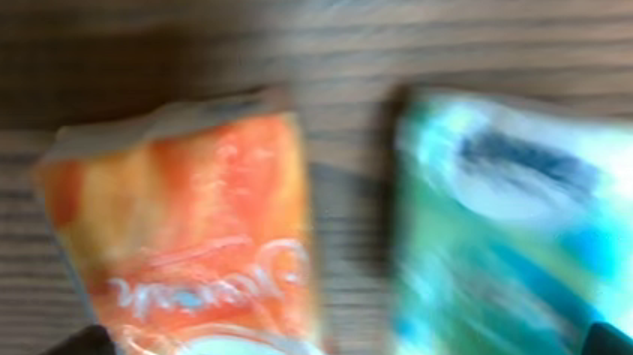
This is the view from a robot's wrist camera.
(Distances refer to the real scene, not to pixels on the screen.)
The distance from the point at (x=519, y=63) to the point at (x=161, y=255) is 0.10 metres.
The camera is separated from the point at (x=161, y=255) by 0.10 metres.
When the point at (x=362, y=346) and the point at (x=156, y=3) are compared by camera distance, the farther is the point at (x=362, y=346).
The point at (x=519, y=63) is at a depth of 0.13 metres.
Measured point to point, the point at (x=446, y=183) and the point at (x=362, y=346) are 0.07 metres apart.
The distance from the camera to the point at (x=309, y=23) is 0.11 metres.
